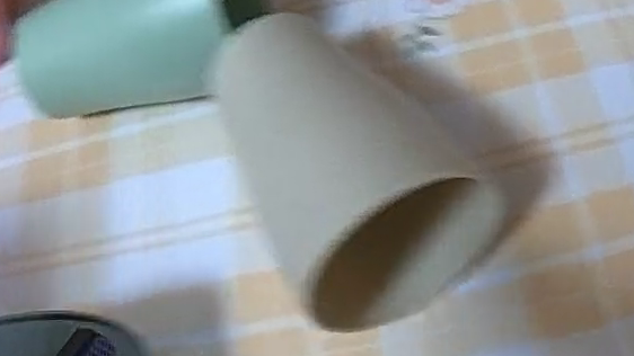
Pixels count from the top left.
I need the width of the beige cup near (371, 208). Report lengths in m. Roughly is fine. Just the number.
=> 0.06
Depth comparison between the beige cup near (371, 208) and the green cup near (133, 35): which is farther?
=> green cup
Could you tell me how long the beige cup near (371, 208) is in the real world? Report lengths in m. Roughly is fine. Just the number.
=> 0.12
